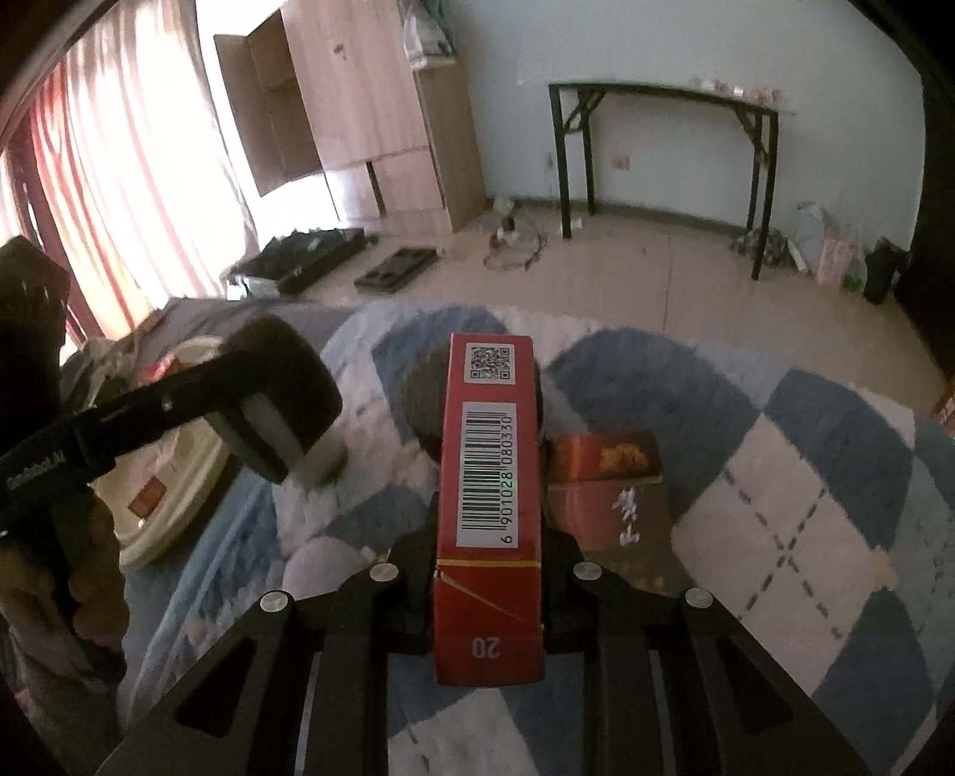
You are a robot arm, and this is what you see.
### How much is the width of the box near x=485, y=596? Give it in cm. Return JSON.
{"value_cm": 2.5}

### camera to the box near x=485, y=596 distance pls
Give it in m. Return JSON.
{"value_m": 0.076}

